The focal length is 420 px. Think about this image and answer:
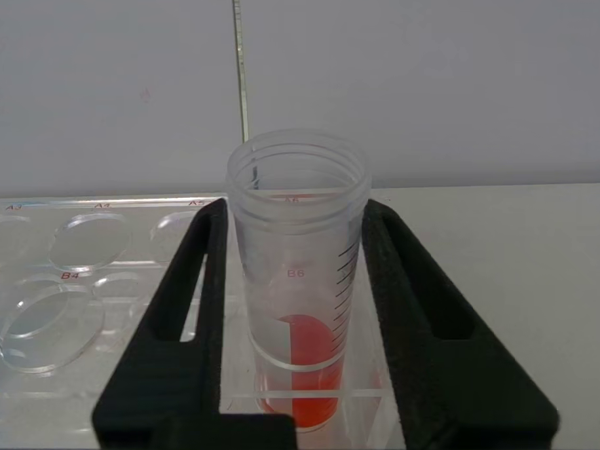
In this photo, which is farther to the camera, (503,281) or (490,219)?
(490,219)

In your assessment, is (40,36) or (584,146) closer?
(40,36)

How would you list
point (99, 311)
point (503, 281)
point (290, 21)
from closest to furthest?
point (99, 311), point (290, 21), point (503, 281)

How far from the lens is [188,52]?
0.23m

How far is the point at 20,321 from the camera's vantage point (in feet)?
0.62

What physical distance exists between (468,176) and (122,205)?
24.9 cm

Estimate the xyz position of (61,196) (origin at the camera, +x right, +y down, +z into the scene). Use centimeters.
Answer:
(-17.3, -2.1, 29.1)

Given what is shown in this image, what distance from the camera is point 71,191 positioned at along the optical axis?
289mm

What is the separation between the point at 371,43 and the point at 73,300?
0.21 metres

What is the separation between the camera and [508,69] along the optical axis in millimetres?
267

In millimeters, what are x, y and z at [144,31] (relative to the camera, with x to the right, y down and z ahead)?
(-86, -107, 224)

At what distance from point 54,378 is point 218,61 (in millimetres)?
185

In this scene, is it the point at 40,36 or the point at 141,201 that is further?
the point at 141,201

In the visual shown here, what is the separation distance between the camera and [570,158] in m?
0.32

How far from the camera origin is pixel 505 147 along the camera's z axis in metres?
0.31

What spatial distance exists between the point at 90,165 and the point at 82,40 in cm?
8.6

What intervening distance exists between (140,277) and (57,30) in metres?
0.14

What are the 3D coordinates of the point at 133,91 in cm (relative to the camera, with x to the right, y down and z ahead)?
(-10.1, -8.1, 24.7)

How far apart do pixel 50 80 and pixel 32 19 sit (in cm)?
3.5

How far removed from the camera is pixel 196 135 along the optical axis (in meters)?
0.27

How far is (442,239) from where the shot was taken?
0.28 meters

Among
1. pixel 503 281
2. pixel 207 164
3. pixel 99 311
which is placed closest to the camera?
pixel 99 311

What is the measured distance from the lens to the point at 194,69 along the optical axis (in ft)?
0.79
